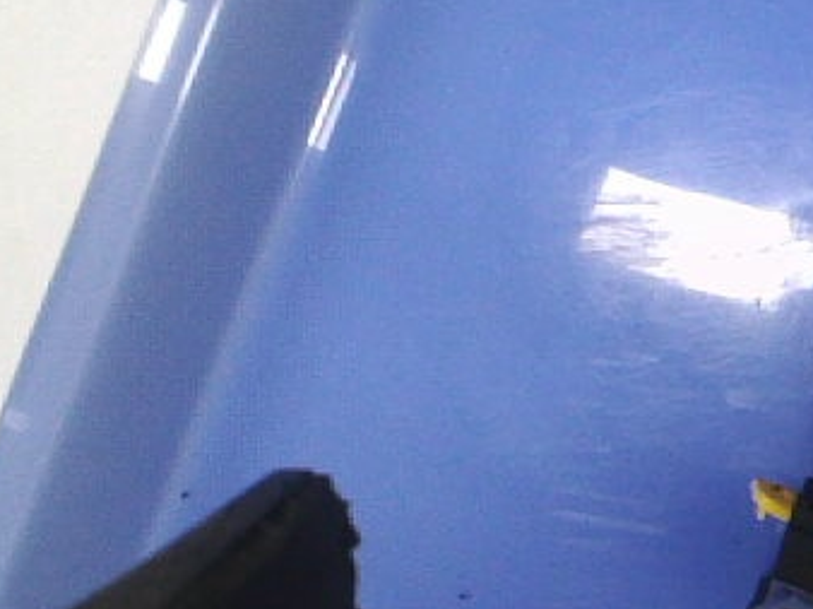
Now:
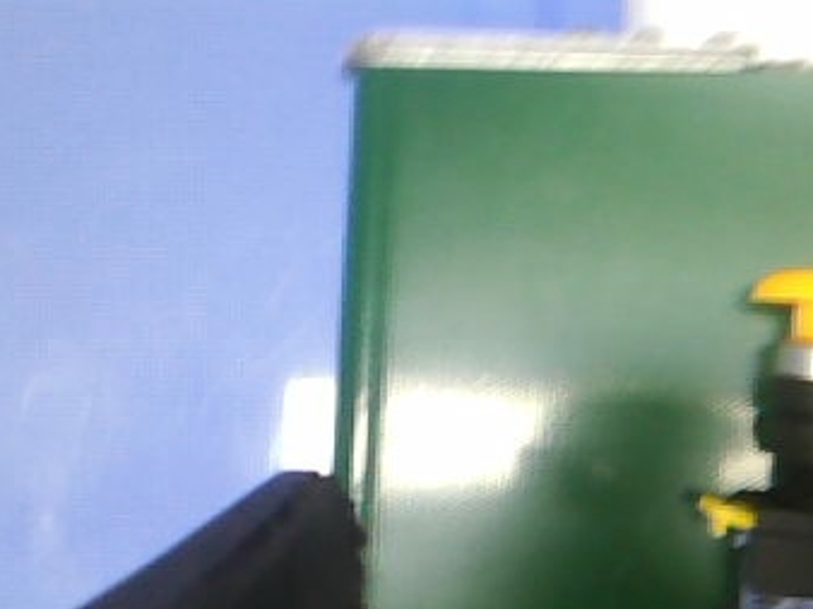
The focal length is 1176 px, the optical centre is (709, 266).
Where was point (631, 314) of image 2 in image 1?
out of view
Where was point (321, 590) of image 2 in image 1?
on the gripper
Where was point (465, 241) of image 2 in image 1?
out of view
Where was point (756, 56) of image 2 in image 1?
out of view
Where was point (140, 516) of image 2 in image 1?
out of view
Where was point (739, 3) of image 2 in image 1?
out of view
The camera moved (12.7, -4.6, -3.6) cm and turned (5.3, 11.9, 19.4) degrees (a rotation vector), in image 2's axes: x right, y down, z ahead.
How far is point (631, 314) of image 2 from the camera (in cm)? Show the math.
Match in image 1: out of view, so can't triangulate
Depth by eye ≈ 22.2 cm
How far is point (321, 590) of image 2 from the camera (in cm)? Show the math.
Match in image 1: it moves with the camera, so can't triangulate
Depth by eye ≈ 10.3 cm
